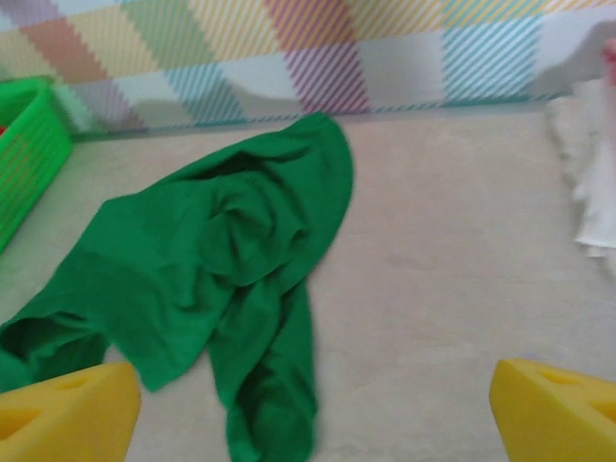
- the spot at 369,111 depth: 49.4 cm.
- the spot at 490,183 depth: 36.6 cm.
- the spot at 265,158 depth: 42.8 cm.
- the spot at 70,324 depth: 35.7 cm.
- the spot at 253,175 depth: 40.9 cm.
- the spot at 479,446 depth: 25.4 cm.
